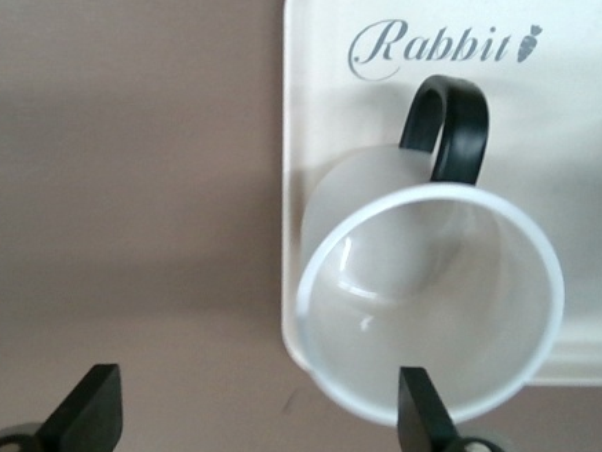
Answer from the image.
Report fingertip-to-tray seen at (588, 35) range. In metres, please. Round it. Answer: about 0.21 m
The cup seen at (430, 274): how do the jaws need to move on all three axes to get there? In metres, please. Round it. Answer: right: 0.08 m, up: 0.01 m and forward: 0.11 m
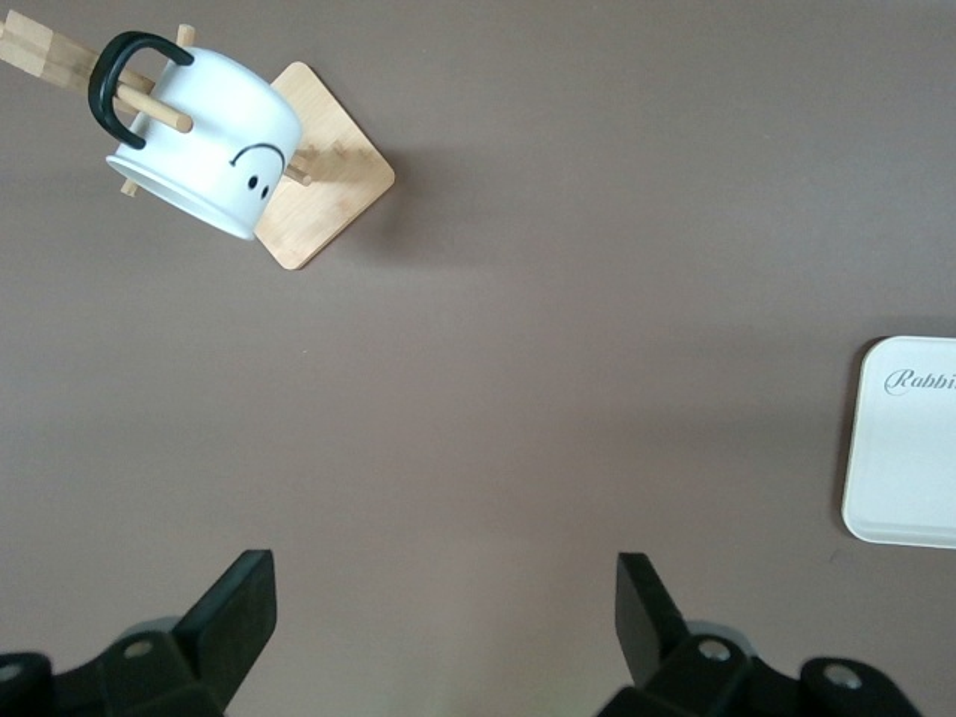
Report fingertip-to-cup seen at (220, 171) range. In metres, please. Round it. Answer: about 0.29 m
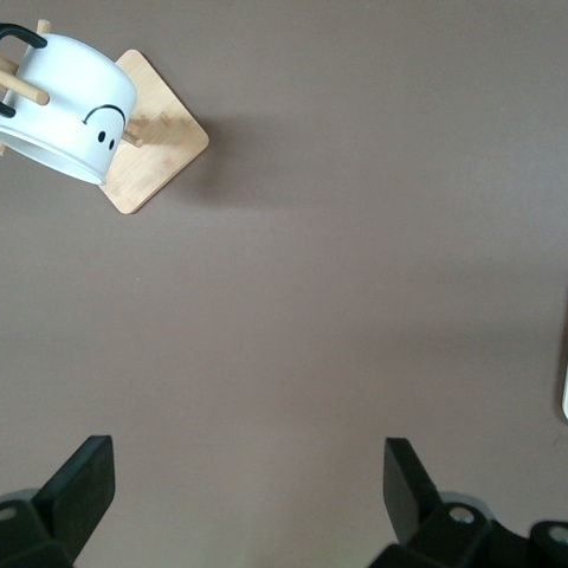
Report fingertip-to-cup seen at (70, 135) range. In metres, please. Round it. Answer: about 0.28 m
